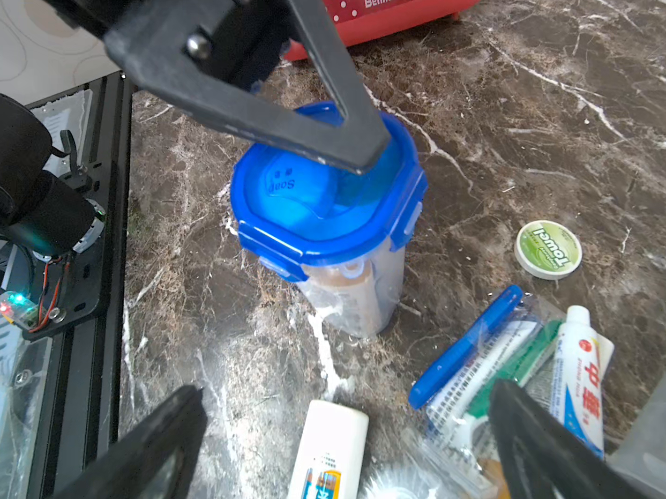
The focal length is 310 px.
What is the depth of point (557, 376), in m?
0.16
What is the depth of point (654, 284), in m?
0.23
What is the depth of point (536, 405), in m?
0.08
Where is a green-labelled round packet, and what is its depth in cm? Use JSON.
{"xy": [549, 248], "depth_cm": 24.9}
